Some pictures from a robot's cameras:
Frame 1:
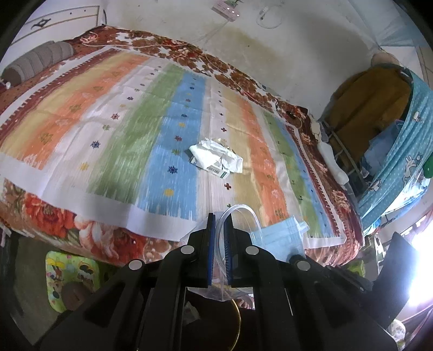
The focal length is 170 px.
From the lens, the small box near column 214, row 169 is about 0.408m away.
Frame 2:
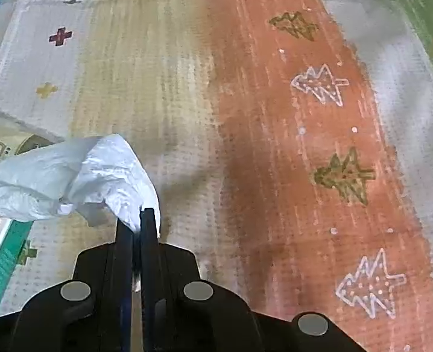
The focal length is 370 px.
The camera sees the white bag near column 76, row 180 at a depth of 0.121m.
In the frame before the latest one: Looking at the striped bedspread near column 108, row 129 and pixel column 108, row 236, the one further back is the striped bedspread near column 108, row 129.
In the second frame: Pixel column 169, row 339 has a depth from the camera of 0.071m.
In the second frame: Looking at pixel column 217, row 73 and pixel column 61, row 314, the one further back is pixel column 217, row 73.
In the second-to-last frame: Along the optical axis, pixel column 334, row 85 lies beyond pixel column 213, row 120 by 0.463m.
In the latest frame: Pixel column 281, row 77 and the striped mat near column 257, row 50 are 0.031m apart.
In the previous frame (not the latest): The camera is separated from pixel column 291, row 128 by 1.052m.
